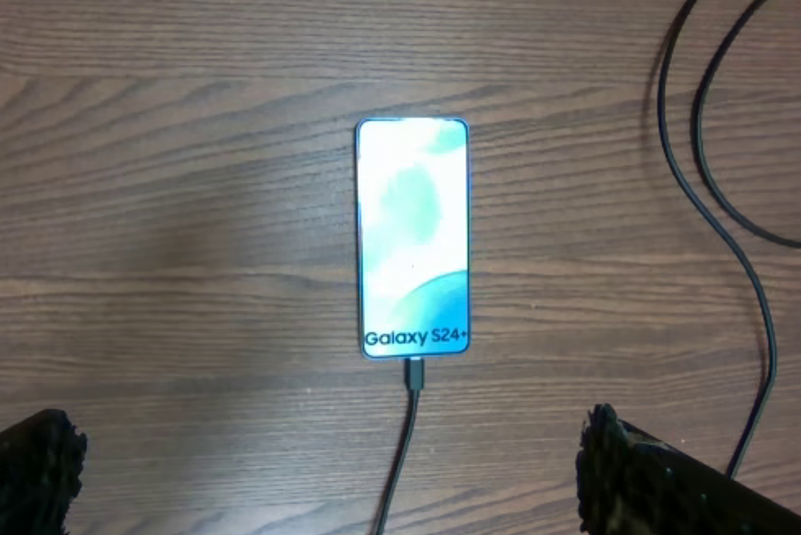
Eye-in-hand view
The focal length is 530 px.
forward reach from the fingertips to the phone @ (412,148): 270 mm
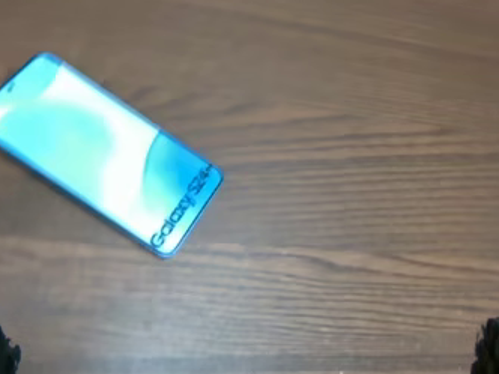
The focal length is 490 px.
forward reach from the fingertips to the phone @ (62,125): 237 mm
